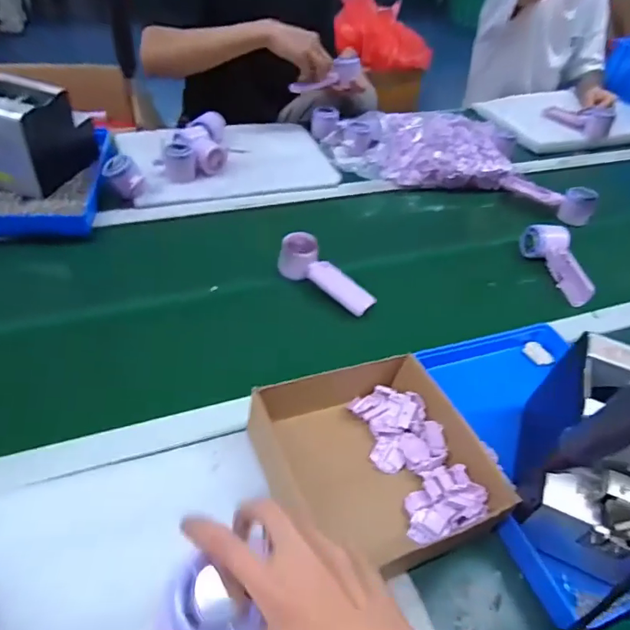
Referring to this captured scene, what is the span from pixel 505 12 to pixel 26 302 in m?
1.289

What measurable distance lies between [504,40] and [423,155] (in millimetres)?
518

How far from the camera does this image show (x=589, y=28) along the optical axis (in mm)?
1319

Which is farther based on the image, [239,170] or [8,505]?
[239,170]

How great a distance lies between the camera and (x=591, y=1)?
128.5 cm

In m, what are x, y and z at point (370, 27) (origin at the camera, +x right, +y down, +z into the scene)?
(0.166, -0.890, 1.527)

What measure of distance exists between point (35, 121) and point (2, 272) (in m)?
0.267

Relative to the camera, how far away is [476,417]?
66.8 cm

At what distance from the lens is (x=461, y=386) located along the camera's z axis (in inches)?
27.86

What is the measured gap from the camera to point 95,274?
881 mm

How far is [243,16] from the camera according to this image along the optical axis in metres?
1.084

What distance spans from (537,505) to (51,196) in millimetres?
834

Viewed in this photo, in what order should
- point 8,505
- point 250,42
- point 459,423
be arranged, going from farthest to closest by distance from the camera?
point 250,42 > point 459,423 > point 8,505

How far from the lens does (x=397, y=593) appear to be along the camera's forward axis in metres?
0.420

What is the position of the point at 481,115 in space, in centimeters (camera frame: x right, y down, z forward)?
(42.0, -50.3, 125.4)

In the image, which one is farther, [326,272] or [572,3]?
[572,3]

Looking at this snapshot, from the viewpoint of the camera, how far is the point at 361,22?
5.015 ft

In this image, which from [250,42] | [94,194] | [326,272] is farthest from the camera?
[250,42]

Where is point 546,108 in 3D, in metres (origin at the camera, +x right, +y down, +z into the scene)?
(0.559, -0.498, 1.203)

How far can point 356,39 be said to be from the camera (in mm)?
1534

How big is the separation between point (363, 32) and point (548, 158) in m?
0.750

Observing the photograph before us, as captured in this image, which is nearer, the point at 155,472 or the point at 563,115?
the point at 155,472

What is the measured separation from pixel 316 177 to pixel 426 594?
72.6 centimetres
